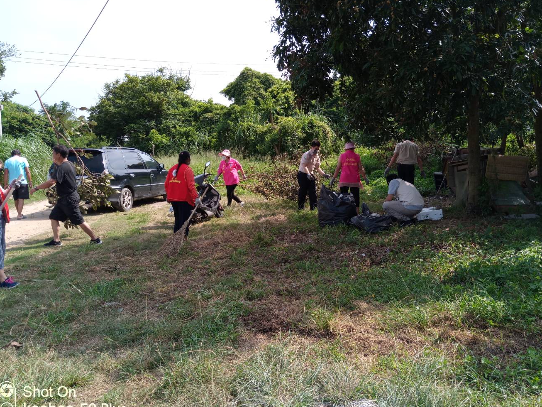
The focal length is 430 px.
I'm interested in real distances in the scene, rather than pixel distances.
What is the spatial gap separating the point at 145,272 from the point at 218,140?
17430 mm

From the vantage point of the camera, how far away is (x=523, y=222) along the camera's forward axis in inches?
281

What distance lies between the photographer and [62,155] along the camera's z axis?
742cm

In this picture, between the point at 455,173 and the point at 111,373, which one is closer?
the point at 111,373

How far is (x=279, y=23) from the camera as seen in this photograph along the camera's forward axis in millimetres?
7852

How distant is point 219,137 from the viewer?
23170 millimetres

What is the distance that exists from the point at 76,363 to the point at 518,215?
7.44 metres

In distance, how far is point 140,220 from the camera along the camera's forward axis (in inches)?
399

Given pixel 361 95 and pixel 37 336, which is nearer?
pixel 37 336

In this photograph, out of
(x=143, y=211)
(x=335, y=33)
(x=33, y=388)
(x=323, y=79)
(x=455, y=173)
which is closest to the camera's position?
(x=33, y=388)

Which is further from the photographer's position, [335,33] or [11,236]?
[11,236]

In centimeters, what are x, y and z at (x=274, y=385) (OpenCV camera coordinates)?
(2, 133, 312)

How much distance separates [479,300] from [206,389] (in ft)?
9.29

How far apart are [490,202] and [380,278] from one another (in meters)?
3.84

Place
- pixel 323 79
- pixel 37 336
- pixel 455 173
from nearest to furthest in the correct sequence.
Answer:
pixel 37 336 → pixel 323 79 → pixel 455 173

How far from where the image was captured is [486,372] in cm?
314

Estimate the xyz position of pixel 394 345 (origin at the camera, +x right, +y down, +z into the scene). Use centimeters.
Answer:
(108, 125, 371)

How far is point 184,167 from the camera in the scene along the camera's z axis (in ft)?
24.6

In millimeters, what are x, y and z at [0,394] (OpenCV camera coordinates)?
(-1941, 1368, 3124)

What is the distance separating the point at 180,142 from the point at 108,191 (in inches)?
609

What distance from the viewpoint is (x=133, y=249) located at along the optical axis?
7.53 m

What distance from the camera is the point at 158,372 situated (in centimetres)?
348

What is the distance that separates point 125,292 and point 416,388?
3.76 metres
